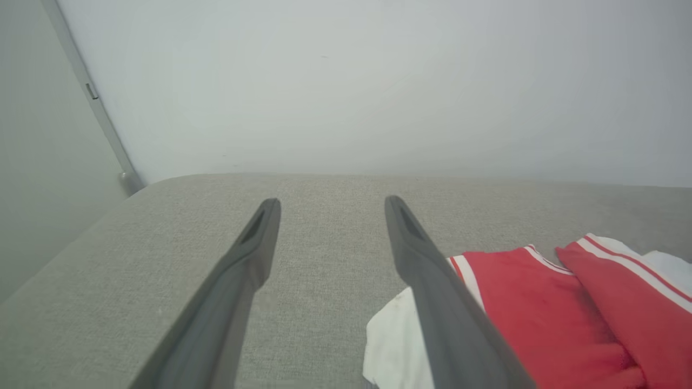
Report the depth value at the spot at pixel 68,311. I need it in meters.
0.230 m
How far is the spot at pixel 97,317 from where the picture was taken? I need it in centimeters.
22.4 cm
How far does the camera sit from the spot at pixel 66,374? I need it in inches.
7.3 in
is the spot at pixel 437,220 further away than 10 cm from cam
yes
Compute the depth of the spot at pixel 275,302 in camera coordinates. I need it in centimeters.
23.4 cm
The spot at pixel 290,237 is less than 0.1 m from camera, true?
no
